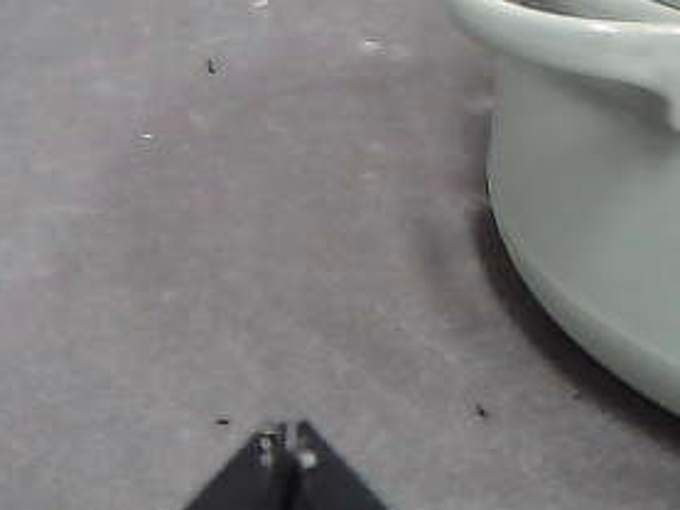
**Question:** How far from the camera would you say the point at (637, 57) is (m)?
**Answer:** approx. 0.232 m

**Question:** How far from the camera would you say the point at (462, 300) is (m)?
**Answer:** approx. 0.357 m

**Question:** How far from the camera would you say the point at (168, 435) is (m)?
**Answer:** approx. 0.307 m

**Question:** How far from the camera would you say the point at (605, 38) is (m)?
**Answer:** approx. 0.232 m

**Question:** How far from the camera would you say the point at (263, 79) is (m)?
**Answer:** approx. 0.500 m

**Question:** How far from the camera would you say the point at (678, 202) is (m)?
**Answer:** approx. 0.254 m

